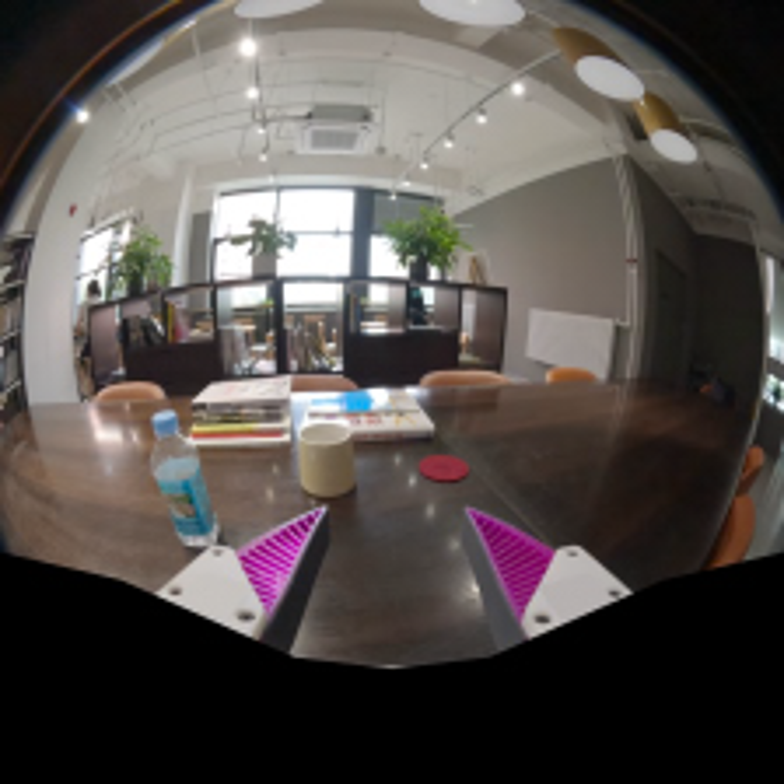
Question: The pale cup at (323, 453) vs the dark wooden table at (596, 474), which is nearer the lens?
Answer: The pale cup.

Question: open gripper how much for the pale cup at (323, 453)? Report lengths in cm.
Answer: 7.7 cm.

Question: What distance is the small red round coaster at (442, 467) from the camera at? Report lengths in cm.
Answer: 52.5 cm.

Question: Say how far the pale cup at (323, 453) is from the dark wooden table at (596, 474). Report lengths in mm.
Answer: 501 mm.

